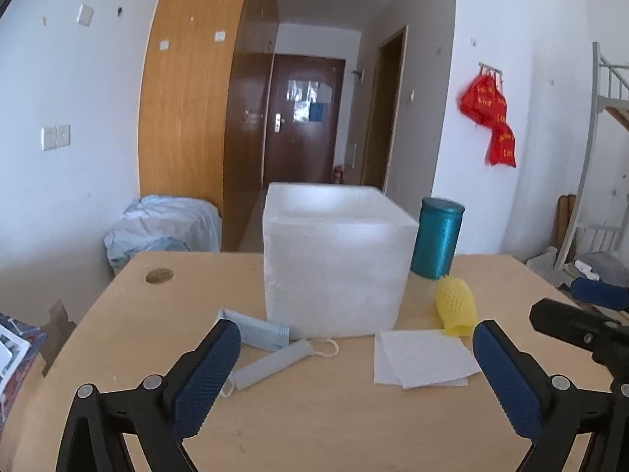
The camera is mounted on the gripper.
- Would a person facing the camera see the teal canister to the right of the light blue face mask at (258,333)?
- no
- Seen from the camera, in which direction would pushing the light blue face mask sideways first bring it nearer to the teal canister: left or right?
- right
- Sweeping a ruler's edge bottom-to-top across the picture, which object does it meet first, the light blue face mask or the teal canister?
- the light blue face mask
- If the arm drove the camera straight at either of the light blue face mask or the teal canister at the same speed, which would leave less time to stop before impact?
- the light blue face mask
